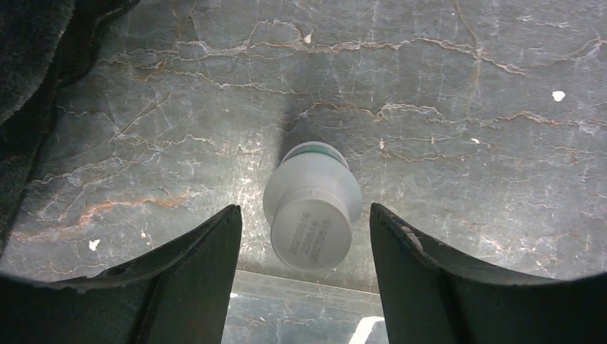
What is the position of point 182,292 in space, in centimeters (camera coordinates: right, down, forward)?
(-3.2, 3.1, 7.9)

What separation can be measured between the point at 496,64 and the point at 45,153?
29.8 cm

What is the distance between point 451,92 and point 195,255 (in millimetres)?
175

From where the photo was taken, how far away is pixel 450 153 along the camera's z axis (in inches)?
7.80

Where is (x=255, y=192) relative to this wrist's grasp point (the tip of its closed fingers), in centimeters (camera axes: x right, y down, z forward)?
(-3.4, -0.6, 5.9)

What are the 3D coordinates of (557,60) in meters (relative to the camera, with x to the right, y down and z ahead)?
(0.150, -0.068, 0.185)

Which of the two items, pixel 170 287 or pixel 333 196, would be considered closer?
pixel 170 287

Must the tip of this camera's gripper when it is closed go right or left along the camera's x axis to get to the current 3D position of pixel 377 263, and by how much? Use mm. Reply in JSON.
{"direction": "right", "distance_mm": 31}

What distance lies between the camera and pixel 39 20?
109mm

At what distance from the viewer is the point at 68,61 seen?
189 millimetres

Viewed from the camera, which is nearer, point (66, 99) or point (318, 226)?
point (318, 226)

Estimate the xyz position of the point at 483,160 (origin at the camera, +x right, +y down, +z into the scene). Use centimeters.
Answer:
(11.3, -0.8, 19.8)

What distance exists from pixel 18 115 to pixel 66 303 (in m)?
0.153

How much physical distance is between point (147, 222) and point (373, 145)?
164 mm

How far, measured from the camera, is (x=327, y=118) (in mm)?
196

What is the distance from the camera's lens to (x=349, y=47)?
0.615ft

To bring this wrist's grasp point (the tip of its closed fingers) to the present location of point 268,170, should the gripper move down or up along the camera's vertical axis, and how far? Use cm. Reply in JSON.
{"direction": "up", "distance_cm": 2.0}

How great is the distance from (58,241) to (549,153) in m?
0.341

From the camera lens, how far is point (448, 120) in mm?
194

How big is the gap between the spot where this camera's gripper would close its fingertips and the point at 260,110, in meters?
0.080

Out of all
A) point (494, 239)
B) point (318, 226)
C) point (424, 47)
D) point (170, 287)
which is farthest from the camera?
point (494, 239)

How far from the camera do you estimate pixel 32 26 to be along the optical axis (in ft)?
0.356

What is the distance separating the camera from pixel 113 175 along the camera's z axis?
0.209 metres

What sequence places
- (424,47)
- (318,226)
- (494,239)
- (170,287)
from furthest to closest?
1. (494,239)
2. (424,47)
3. (318,226)
4. (170,287)

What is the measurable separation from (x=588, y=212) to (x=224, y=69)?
255 millimetres

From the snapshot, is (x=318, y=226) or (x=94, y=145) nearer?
(x=318, y=226)

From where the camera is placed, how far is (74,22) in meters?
0.178
